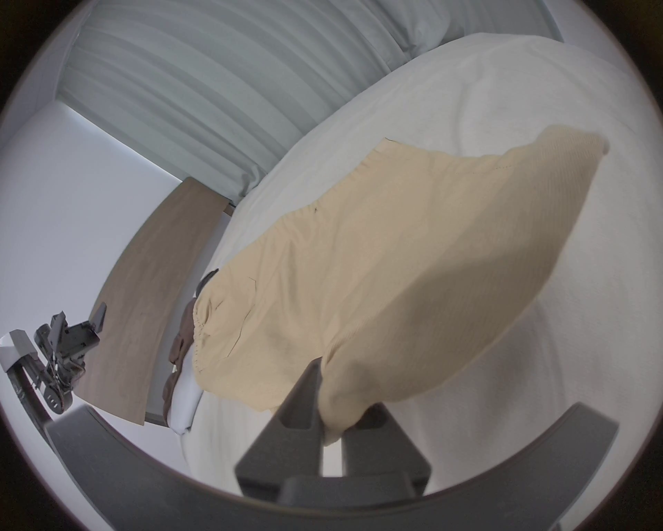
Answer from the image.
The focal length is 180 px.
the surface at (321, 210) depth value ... 214 mm
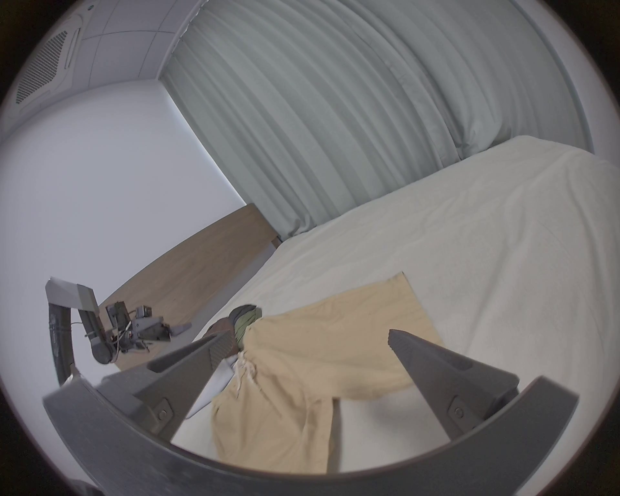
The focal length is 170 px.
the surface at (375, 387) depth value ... 170 mm
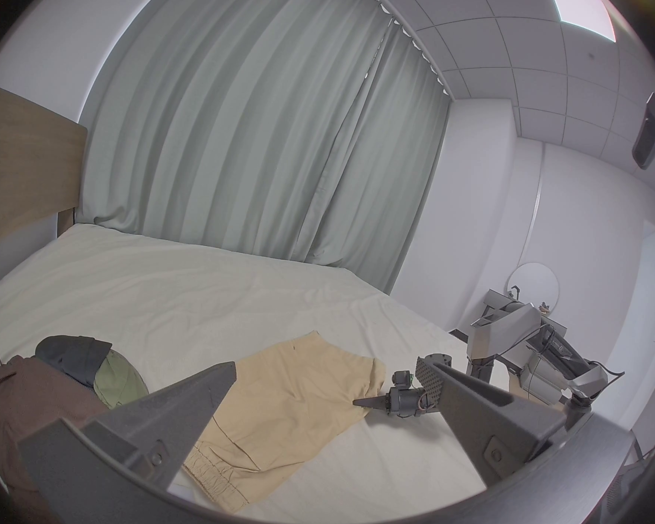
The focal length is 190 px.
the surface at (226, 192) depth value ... 999 mm
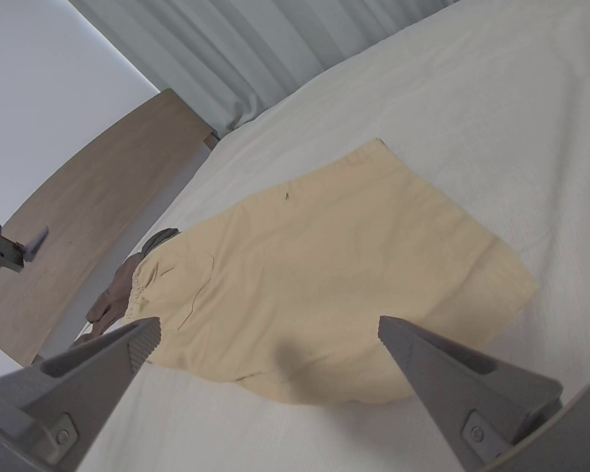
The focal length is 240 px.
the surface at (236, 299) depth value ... 237 mm
